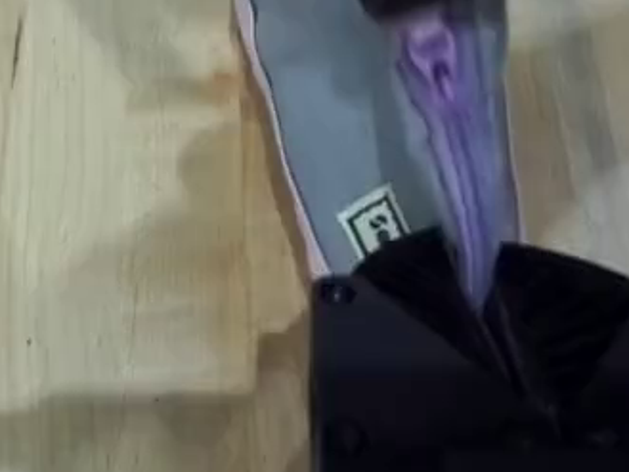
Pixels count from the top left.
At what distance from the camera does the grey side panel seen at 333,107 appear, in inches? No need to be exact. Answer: 9 in
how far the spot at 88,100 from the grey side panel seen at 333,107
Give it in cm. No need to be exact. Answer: 12 cm
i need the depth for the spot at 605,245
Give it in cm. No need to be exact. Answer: 29 cm
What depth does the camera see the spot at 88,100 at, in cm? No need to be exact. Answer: 28 cm
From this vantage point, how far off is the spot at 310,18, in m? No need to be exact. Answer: 0.22 m
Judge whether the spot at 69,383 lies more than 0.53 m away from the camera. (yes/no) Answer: No
